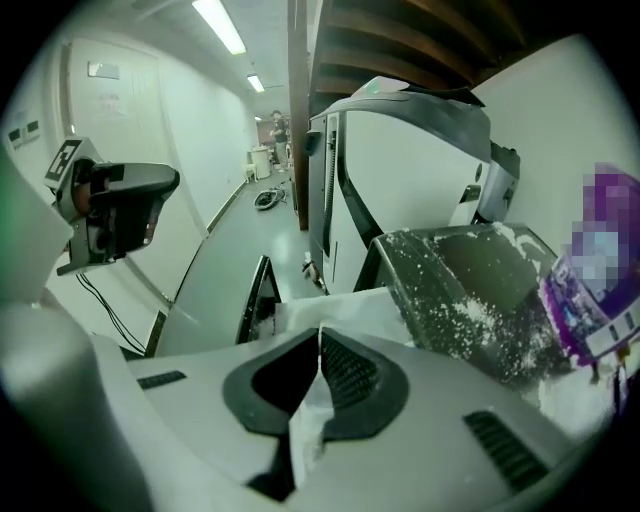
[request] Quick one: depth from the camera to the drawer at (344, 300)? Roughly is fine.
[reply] 144 mm from the camera.
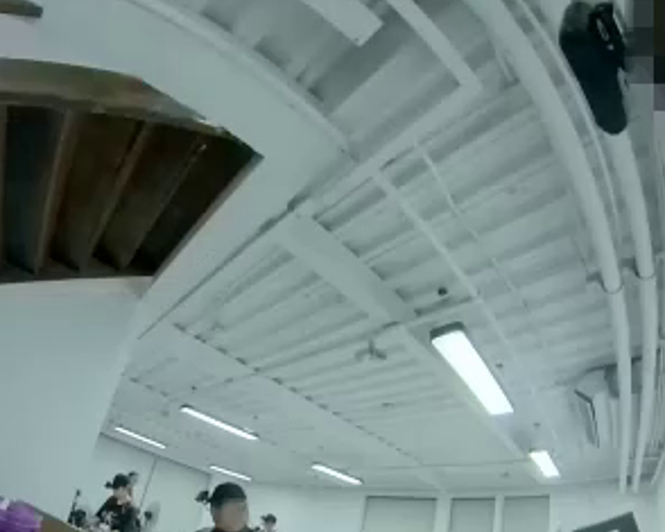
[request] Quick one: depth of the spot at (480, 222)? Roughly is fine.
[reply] 1854 mm from the camera.
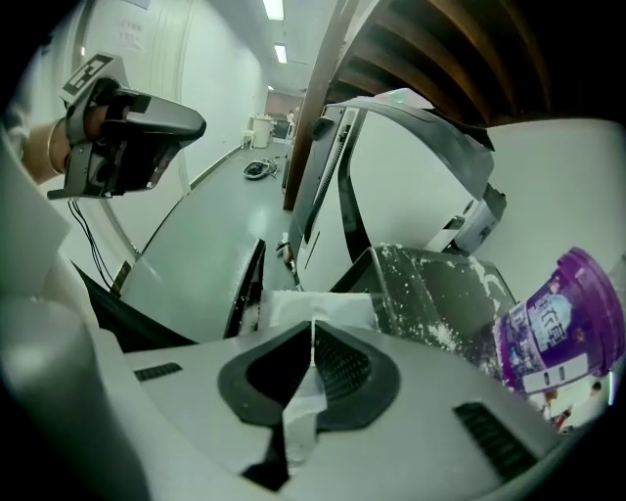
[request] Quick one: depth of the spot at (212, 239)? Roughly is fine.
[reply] 1151 mm from the camera.
